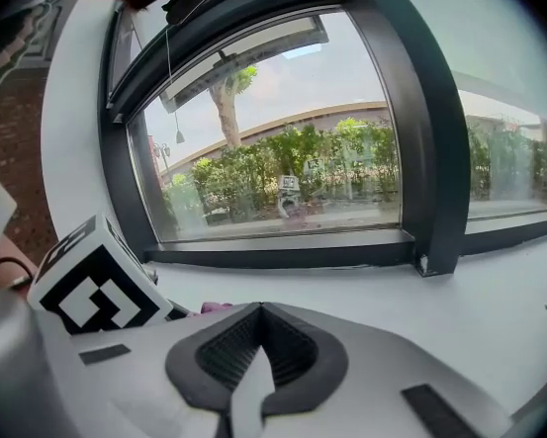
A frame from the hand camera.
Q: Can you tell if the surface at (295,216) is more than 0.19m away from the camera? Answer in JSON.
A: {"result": true}
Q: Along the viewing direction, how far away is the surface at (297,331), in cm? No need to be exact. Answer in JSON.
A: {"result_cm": 7}
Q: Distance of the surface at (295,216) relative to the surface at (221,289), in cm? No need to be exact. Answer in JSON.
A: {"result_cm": 24}
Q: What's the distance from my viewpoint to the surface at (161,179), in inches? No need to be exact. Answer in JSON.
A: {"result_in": 19}
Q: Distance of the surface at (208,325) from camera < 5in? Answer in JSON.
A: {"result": true}
